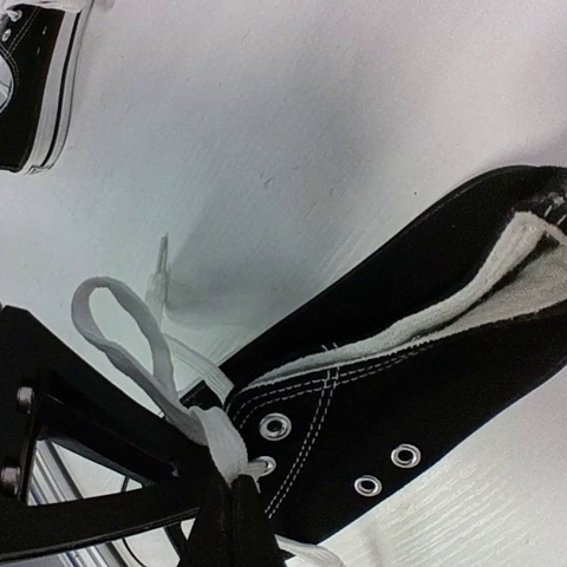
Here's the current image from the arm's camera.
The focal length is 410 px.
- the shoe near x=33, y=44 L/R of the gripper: Left
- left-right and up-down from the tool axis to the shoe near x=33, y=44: Left: 14.7 cm, up: 13.8 cm
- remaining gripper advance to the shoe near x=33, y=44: 22.7 cm
